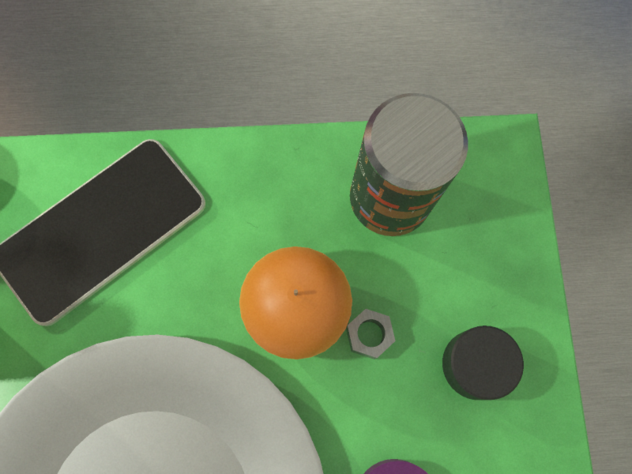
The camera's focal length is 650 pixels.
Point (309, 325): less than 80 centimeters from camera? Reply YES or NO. YES
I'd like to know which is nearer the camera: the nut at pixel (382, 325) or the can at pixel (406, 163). the can
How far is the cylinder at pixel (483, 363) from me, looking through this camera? about 46.5 centimeters
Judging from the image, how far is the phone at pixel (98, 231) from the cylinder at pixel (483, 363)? about 30.4 centimeters
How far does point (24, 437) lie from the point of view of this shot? about 46.0 centimeters
